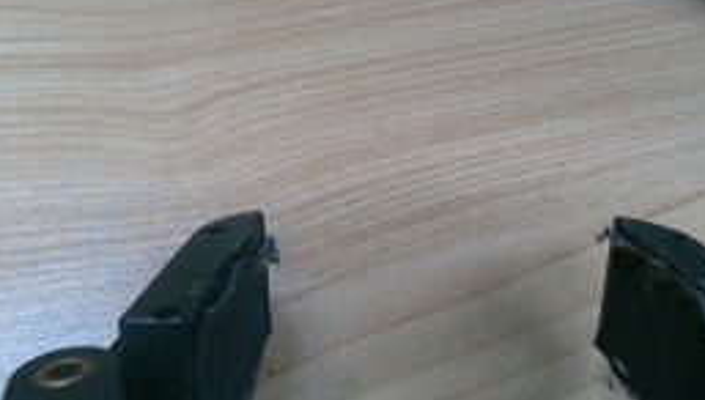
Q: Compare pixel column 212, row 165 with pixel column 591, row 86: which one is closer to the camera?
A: Pixel column 212, row 165.
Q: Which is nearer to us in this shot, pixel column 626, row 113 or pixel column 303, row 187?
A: Pixel column 303, row 187 sits closer.
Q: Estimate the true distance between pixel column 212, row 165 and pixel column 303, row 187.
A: About 1.9 cm.
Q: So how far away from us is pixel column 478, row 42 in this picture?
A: Looks like 15.9 cm.
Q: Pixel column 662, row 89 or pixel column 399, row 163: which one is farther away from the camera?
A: It's pixel column 662, row 89.
